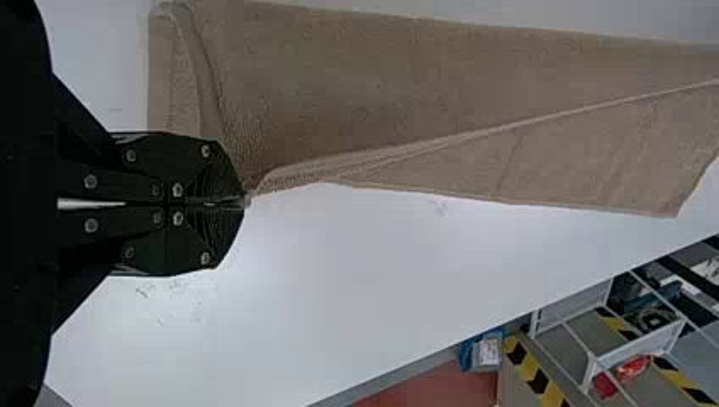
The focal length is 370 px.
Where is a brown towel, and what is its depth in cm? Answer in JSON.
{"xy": [496, 114], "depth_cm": 39.5}
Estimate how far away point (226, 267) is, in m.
0.401
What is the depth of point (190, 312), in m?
0.418
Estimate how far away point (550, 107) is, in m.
0.417
